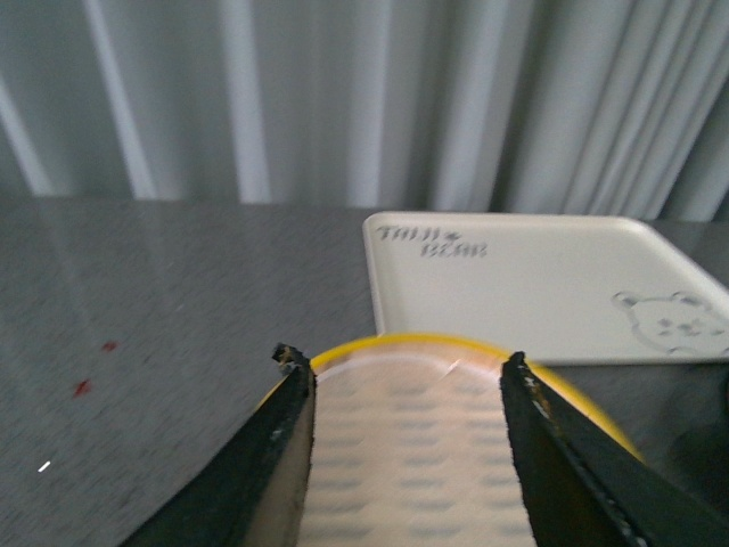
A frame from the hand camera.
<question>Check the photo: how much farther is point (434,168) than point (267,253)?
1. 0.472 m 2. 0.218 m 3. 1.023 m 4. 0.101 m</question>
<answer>4. 0.101 m</answer>
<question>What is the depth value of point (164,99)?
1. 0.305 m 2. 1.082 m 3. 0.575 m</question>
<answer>3. 0.575 m</answer>
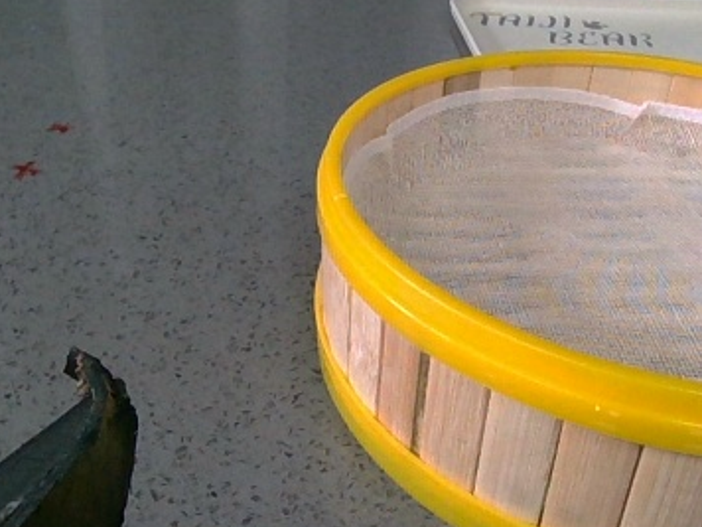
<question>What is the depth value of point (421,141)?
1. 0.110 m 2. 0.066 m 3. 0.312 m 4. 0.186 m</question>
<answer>3. 0.312 m</answer>
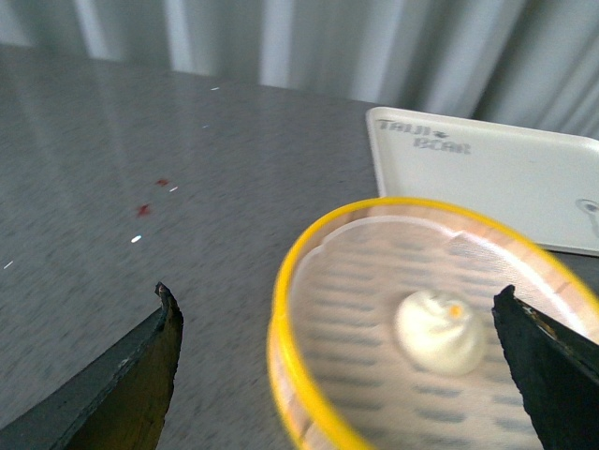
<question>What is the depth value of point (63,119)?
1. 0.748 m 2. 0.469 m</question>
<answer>2. 0.469 m</answer>
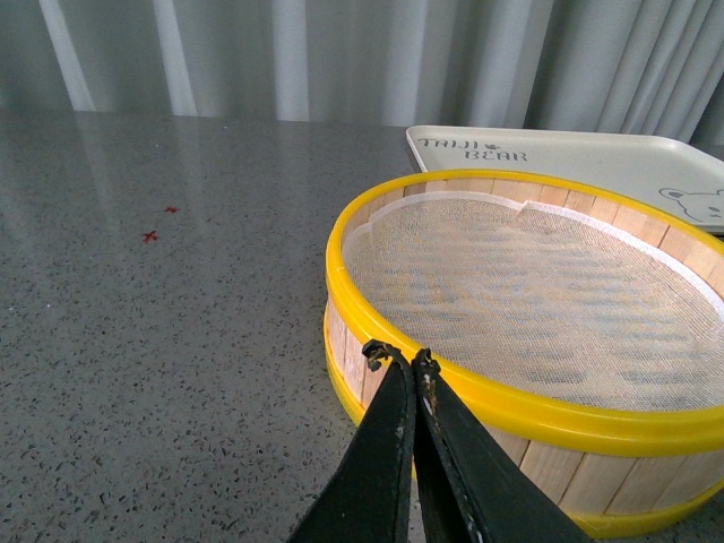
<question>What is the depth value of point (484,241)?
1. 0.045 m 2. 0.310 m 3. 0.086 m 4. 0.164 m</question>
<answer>2. 0.310 m</answer>
